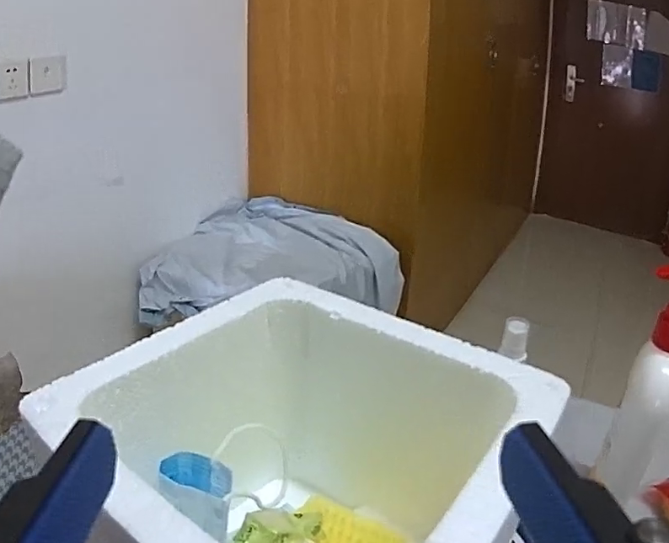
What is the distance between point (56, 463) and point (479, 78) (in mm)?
1875

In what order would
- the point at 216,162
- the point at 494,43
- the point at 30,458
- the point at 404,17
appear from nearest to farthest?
1. the point at 30,458
2. the point at 404,17
3. the point at 216,162
4. the point at 494,43

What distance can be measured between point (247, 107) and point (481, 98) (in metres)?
0.857

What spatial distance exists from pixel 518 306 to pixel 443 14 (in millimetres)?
1432

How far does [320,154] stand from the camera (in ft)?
4.925

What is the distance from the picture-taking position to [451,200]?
169.1 cm

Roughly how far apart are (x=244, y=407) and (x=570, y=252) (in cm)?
305.1

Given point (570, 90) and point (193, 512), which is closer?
point (193, 512)

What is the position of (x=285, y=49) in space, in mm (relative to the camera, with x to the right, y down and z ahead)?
(-140, -661, 1430)

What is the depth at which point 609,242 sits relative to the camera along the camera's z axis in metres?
3.155

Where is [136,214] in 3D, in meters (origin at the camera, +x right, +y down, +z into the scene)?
(-0.519, -0.153, 1.282)

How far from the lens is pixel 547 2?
298.1 cm

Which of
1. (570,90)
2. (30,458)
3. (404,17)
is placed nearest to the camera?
(30,458)

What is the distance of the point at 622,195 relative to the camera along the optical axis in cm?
326.6

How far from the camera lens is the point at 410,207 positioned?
1419 mm

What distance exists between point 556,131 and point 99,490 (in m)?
3.818

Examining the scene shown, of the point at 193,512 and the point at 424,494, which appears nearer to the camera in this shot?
the point at 193,512

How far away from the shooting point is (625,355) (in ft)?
6.249

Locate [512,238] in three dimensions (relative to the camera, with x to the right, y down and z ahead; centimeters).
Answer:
(112.8, -21.0, 313.3)

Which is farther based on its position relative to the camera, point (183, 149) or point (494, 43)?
point (494, 43)

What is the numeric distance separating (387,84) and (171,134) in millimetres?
597

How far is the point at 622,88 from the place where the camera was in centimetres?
301.8

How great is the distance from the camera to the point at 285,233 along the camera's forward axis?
1.459m
